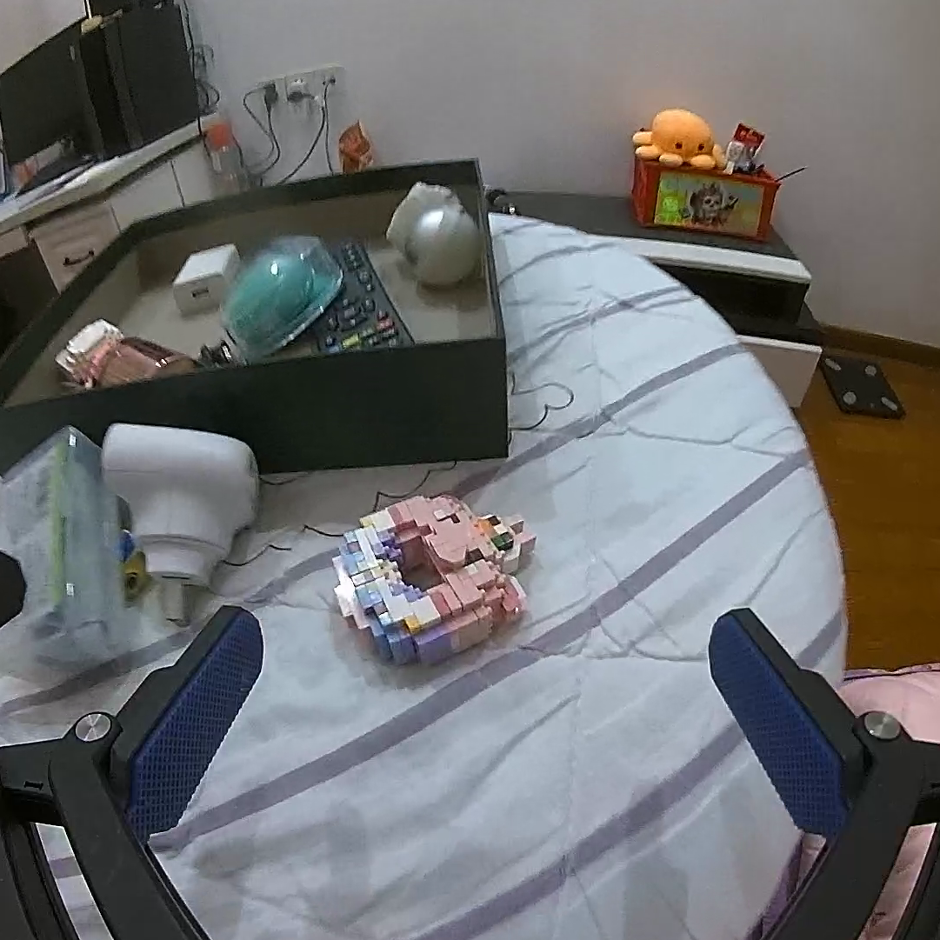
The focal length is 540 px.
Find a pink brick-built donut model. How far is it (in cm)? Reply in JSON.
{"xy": [450, 594], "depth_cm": 14.8}
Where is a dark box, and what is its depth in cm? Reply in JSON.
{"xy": [427, 402], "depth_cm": 18.9}
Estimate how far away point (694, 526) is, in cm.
18.2
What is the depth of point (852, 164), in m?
1.03
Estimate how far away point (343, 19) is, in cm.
95.8
